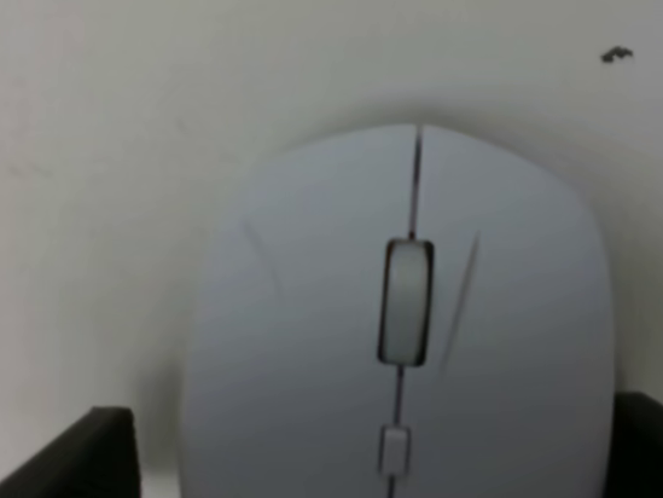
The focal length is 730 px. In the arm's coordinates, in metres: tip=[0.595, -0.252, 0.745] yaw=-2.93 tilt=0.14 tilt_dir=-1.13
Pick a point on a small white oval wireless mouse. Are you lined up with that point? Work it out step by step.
Small white oval wireless mouse: at (399, 346)
Where the gripper would land: (362, 433)
Offset right in the image ≈ 0.004 m
Offset up in the image ≈ 0.023 m
Image right, in the arm's axes = (cos(yaw), sin(yaw)) = (cos(-2.93), sin(-2.93)) = (-0.978, -0.210)
Image up, in the arm's axes = (-sin(yaw), cos(yaw)) = (0.210, -0.978)
Move = offset right * image right + offset up * image up = 0.004 * (-0.978, -0.210) + 0.023 * (0.210, -0.978) = (0.001, -0.023) m
Goal = tip + move = (0.595, -0.252) + (0.001, -0.023) = (0.596, -0.275) m
Length of the move = sqrt(0.001^2 + (-0.023)^2) = 0.023 m
Lined up (within 0.02 m)? 0.023 >= 0.02, so no
